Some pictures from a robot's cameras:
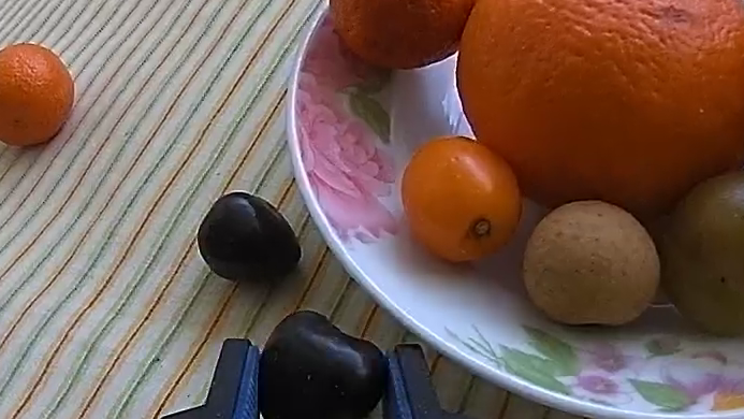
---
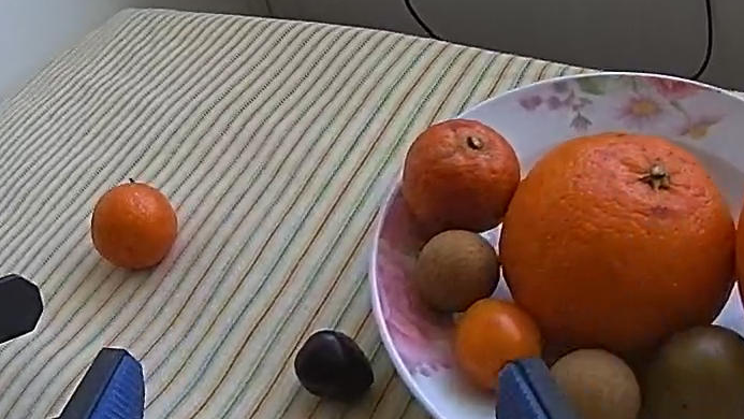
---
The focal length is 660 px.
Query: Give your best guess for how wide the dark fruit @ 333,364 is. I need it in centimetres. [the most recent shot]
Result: 2.5
